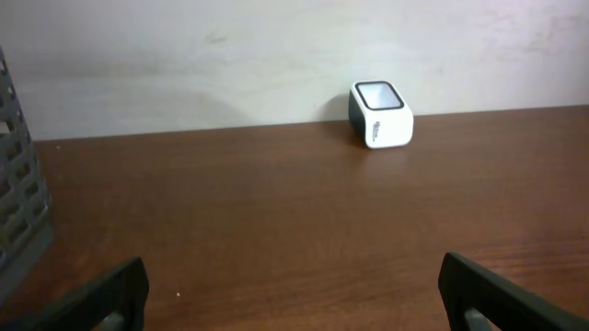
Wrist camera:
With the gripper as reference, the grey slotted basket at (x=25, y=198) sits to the left.
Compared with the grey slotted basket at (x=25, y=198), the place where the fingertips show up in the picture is lower.
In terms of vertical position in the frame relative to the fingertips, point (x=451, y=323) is further down.
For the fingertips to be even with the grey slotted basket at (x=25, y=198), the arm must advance 18.1 cm.
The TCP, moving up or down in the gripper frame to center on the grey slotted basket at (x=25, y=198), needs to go 8.7 cm down.
